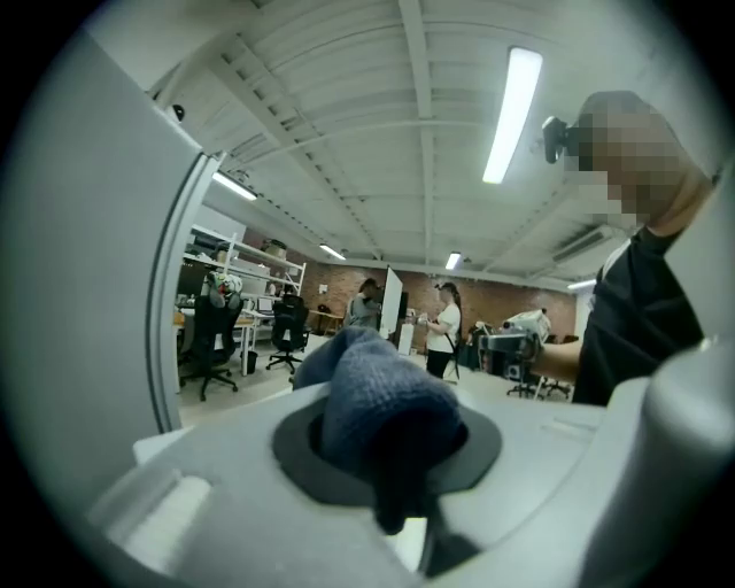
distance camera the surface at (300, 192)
Approx. 2.553m
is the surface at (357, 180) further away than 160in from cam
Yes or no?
No
